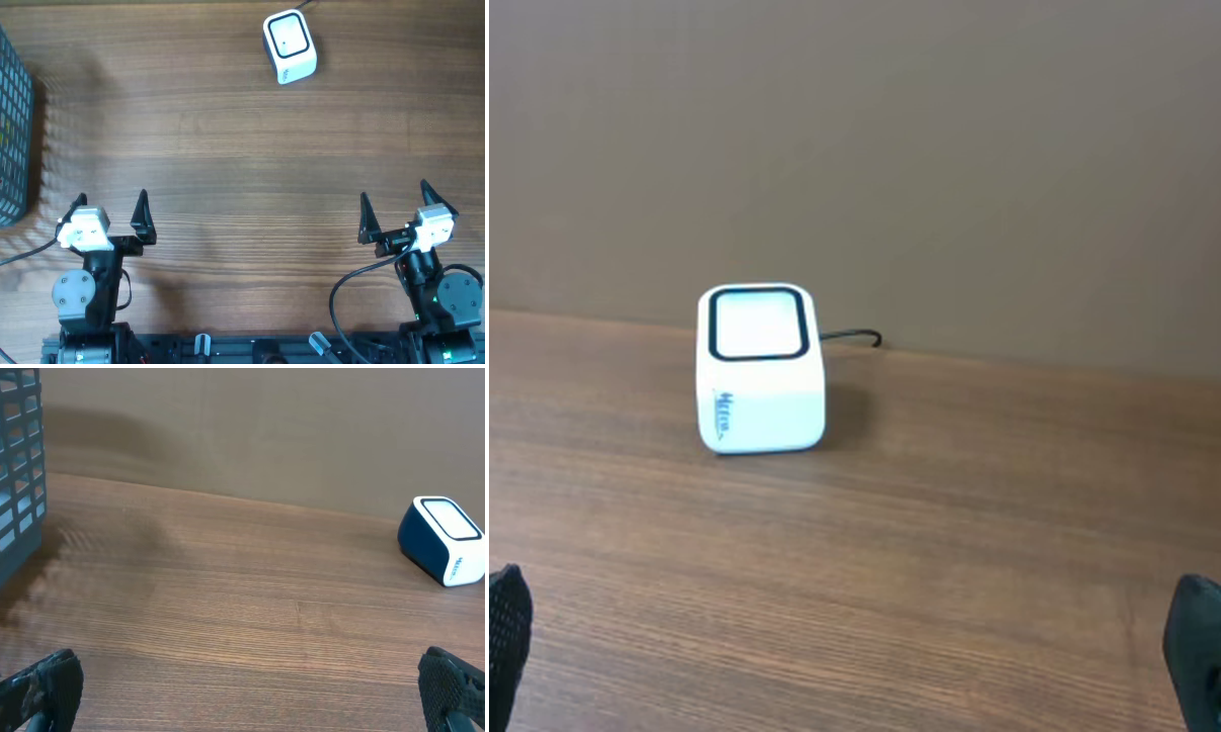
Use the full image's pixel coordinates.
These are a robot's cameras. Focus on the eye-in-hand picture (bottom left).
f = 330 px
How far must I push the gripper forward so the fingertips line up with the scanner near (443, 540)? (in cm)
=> 33.8 cm
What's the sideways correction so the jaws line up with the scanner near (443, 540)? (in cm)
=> right 26.3 cm
